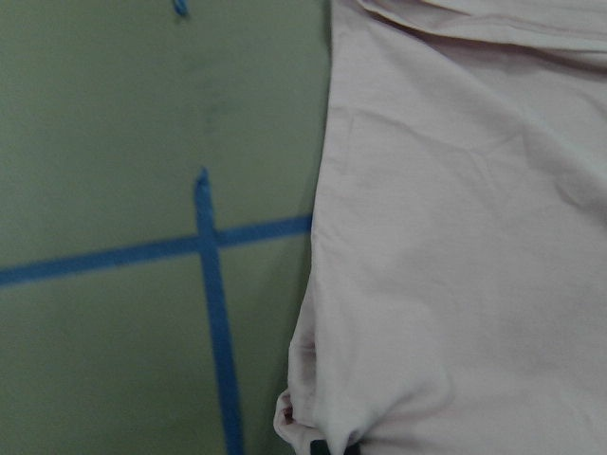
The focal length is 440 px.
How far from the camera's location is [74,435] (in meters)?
0.210

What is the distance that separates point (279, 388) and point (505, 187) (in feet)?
0.530

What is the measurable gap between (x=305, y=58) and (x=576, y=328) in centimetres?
21.3

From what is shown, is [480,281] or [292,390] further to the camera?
[480,281]

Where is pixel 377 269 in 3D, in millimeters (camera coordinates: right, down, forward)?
(38, 20, 223)

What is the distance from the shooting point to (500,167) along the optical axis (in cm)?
24.7

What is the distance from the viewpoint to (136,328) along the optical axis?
22.4cm

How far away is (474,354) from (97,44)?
28.8 centimetres

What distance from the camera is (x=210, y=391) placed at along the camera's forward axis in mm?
214

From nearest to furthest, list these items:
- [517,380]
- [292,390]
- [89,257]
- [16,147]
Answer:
[292,390]
[517,380]
[89,257]
[16,147]

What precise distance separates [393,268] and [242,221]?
0.277 ft

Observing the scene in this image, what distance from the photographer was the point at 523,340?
216 mm

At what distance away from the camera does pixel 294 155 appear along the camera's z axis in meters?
0.253

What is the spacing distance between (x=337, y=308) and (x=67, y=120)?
19.5cm

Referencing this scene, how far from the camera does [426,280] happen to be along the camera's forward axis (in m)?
0.224

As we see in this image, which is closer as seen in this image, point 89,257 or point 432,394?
point 432,394

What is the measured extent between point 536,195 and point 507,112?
0.054 meters

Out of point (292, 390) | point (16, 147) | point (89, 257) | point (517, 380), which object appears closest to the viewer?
point (292, 390)

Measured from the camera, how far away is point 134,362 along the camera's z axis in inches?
8.63

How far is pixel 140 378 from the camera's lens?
21.7cm

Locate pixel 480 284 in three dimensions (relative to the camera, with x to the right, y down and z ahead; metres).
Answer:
(0.090, 0.028, 0.225)

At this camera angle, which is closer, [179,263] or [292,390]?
[292,390]

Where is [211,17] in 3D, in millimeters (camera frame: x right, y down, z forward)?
(-60, -138, 286)
